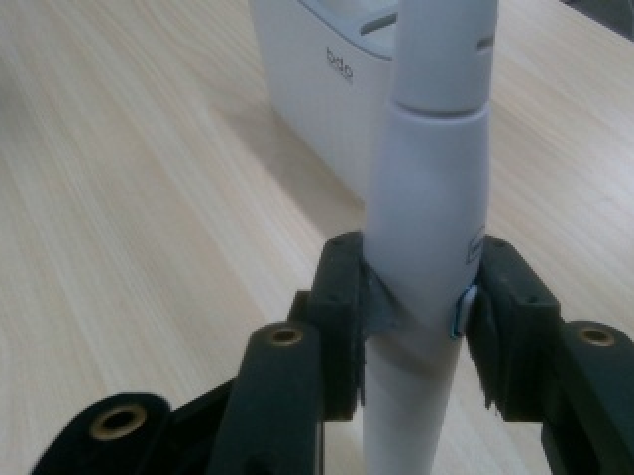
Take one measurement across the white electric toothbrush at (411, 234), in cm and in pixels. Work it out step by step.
Physical size ≈ 2.3 cm
Opposite edges: (365, 230), (480, 242)
Size in the image = √((480 - 365)² + (242 - 230)²) = 116 px
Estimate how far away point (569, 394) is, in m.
0.06
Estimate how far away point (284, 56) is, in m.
0.25
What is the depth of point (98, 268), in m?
0.25
